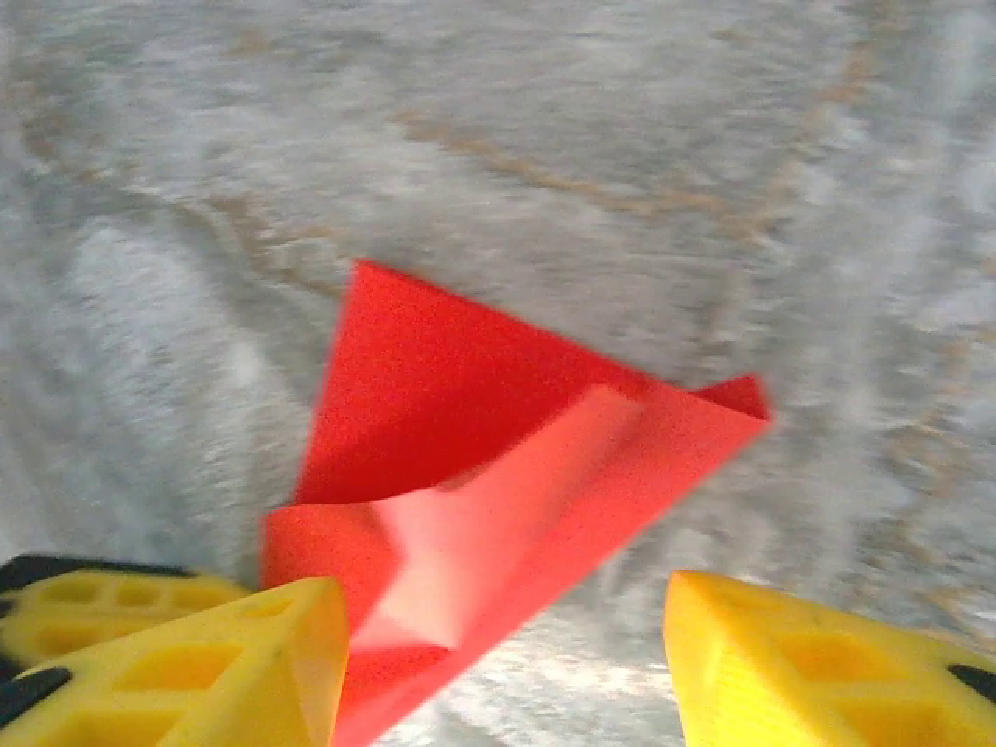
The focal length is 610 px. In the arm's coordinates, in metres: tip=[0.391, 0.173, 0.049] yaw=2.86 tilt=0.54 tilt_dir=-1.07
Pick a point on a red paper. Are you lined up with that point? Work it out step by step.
Red paper: at (486, 458)
Spot straight below the gripper: (562, 544)
Gap right in the image ≈ -0.016 m
Gap up in the image ≈ 0.016 m
Image right, in the arm's axes = (cos(yaw), sin(yaw)) = (cos(2.86), sin(2.86)) = (-0.961, 0.278)
Image up, in the arm's axes = (-sin(yaw), cos(yaw)) = (-0.278, -0.961)
Move = gap right × image right + gap up × image up = -0.016 × (-0.961, 0.278) + 0.016 × (-0.278, -0.961) = (0.011, -0.020) m
Target = tip + move = (0.391, 0.173) + (0.011, -0.020) = (0.402, 0.153) m
Length of the move = √(0.011² + (-0.020)²) = 0.023 m
Lined up (within 0.02 m)? 0.023 ≥ 0.02, so no
